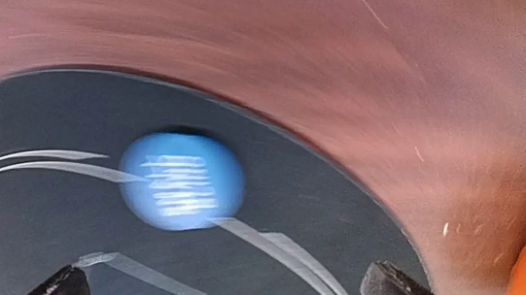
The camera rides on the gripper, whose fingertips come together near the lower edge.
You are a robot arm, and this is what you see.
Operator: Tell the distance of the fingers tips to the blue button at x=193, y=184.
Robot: 6.5 centimetres
